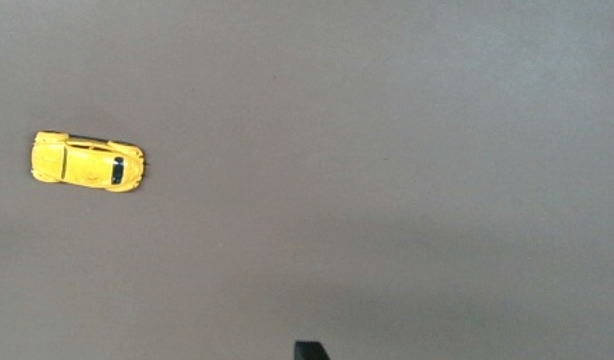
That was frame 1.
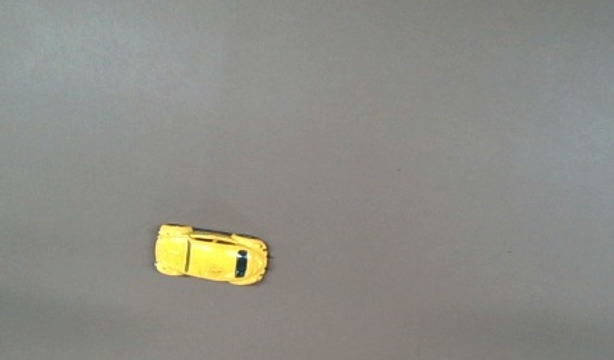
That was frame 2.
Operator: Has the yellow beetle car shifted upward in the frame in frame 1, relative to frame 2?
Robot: yes
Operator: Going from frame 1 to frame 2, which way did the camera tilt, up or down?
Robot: up
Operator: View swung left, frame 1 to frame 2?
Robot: yes
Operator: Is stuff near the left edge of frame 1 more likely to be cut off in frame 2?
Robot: no
